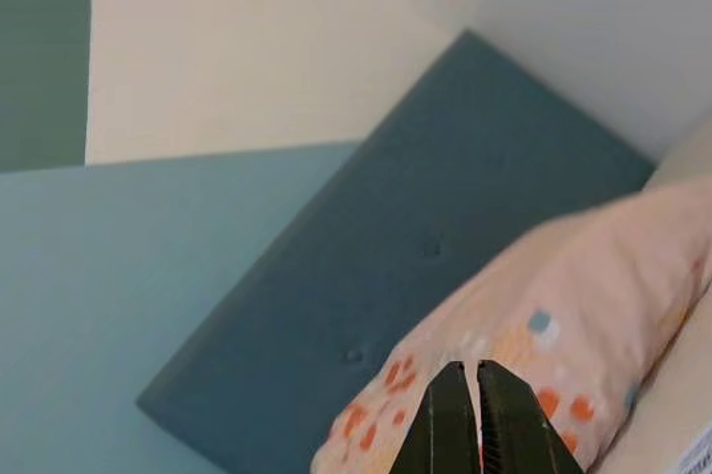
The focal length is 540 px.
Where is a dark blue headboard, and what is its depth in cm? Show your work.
Position in the image: (481, 156)
Opposite edges: (224, 469), (560, 99)
Size in the image = sqrt((560 - 224)**2 + (469 - 99)**2) = 500 px
Physical size ~ 84.8 cm
Distance from the camera = focal length * physical size / size in the image = 540 * 84.8 / 500 = 91.6 cm
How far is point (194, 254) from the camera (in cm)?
87.8
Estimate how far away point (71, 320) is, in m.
0.816
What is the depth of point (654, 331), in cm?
51.8
